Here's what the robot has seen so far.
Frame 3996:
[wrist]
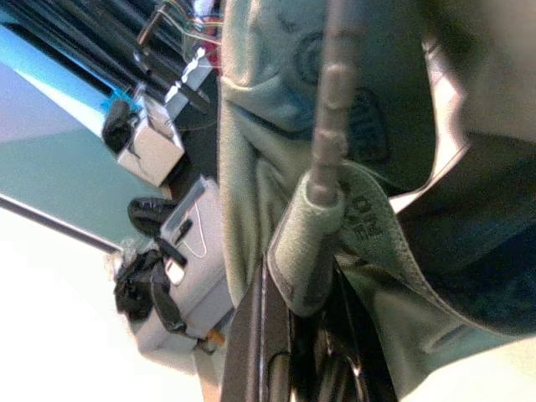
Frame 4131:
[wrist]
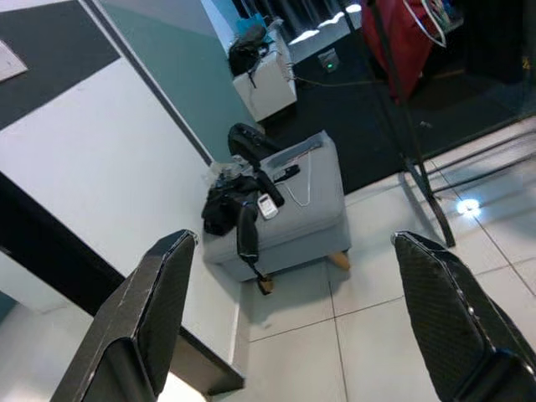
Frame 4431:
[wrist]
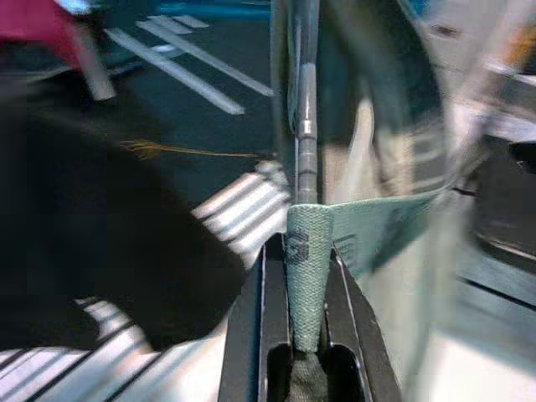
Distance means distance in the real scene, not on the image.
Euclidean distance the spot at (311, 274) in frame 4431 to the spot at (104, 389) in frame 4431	0.845m.
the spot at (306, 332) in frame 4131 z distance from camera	1.078m.
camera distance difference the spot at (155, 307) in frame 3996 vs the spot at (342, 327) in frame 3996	0.975m.
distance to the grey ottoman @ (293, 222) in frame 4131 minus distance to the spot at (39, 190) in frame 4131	0.298m.
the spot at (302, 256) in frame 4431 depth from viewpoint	0.075m.
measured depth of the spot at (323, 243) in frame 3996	0.064m.
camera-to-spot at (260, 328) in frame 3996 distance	0.066m.
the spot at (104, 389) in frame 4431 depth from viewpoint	0.722m.
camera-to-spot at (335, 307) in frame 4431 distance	0.073m.
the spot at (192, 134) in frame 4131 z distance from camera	1.477m.
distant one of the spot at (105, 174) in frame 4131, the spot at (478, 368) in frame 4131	The spot at (105, 174) in frame 4131.
